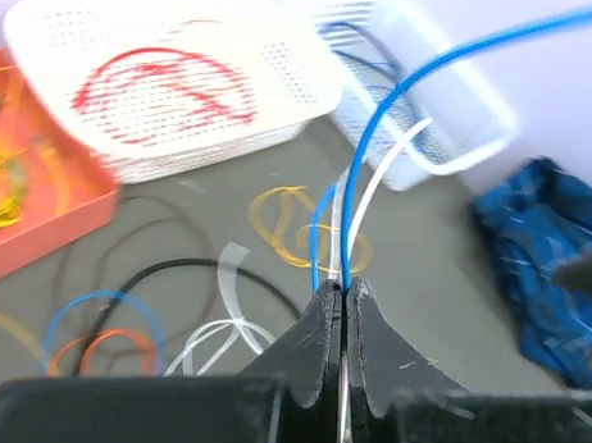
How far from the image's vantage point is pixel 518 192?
71.0cm

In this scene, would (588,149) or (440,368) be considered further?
(588,149)

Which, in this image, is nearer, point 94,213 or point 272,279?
point 94,213

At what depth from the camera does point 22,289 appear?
0.479 m

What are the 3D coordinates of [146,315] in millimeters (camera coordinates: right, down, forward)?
(-146, 93, 506)

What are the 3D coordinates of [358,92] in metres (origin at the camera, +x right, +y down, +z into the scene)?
(0.084, -0.172, 0.669)

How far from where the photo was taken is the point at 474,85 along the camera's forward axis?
0.805 m

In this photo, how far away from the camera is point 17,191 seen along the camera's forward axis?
514 millimetres

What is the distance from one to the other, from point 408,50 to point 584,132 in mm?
330

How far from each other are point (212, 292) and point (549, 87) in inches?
22.61

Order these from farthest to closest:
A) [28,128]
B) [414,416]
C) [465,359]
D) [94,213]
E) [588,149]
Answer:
1. [588,149]
2. [465,359]
3. [28,128]
4. [94,213]
5. [414,416]

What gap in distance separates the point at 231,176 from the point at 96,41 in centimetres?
23.7

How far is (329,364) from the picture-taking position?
0.277ft

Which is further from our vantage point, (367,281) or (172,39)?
(172,39)

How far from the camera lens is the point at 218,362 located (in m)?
0.505

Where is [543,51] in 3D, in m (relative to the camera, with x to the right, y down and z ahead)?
(0.369, -0.253, 0.713)

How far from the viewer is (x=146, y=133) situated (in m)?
0.624

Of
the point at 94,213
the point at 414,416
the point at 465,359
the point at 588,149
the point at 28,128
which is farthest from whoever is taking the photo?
the point at 588,149

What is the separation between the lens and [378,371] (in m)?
0.079

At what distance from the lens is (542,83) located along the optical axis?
2.390ft

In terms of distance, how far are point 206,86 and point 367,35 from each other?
34.6cm

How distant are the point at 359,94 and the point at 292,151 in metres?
0.122

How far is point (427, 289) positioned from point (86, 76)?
0.509m
